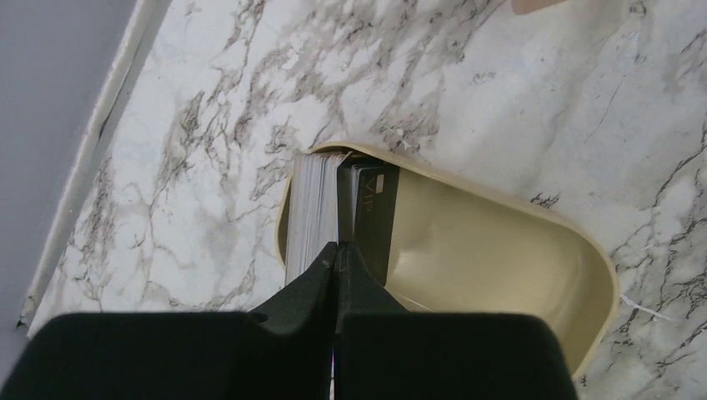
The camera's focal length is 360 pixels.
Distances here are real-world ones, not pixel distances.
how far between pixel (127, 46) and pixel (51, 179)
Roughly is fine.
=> approximately 172 millimetres
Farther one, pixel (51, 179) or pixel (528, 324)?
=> pixel (51, 179)
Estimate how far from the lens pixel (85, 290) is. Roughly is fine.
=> approximately 410 millimetres
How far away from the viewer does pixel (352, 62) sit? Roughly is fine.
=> approximately 248 millimetres
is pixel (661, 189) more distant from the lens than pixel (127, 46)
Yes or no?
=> no
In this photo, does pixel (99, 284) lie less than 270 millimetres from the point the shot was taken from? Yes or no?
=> no
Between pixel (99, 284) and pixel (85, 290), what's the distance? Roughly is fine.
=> approximately 30 millimetres
